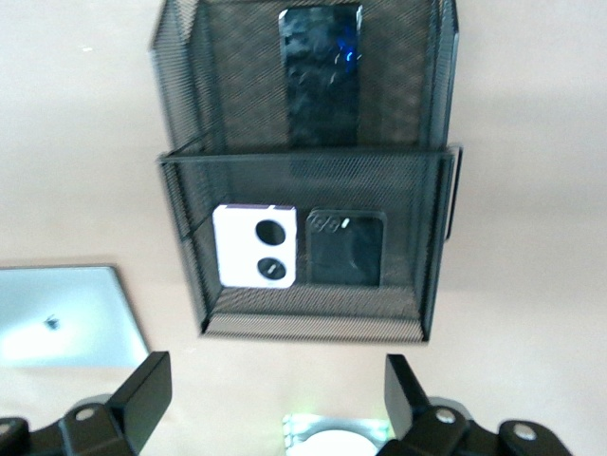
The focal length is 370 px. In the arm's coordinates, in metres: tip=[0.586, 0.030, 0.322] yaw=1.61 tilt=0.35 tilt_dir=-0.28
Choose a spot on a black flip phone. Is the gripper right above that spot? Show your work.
Black flip phone: pixel (319, 35)
Going straight down, the gripper lands at: (323, 163)
Gap right in the image ≈ -0.001 m
Gap up in the image ≈ 0.139 m
Image right, in the arm's axes = (cos(yaw), sin(yaw)) = (cos(1.61), sin(1.61)) = (-0.039, 0.999)
Image up, in the arm's axes = (-sin(yaw), cos(yaw)) = (-0.999, -0.039)
Move = gap right × image right + gap up × image up = -0.001 × (-0.039, 0.999) + 0.139 × (-0.999, -0.039) = (-0.139, -0.006) m
Target = tip + move = (0.586, 0.030) + (-0.139, -0.006) = (0.447, 0.024) m
Length of the move = √((-0.139)² + (-0.006)²) = 0.139 m
Lined up (within 0.02 m)? 0.139 ≥ 0.02, so no
